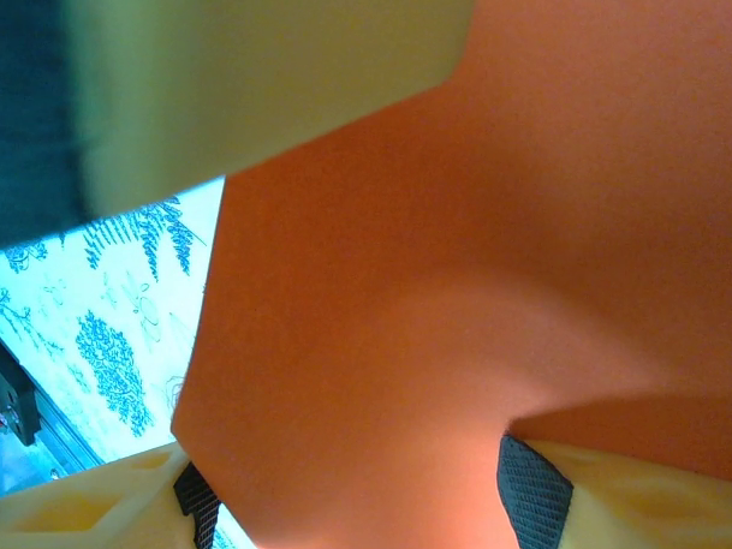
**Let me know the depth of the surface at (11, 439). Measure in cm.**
37.3 centimetres

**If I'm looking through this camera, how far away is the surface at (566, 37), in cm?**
6.2 centimetres

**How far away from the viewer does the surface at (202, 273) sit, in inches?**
5.3 inches

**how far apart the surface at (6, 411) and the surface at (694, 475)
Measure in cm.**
39.6 centimetres

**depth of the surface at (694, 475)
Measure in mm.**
71 millimetres

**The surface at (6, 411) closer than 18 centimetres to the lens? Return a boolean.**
False

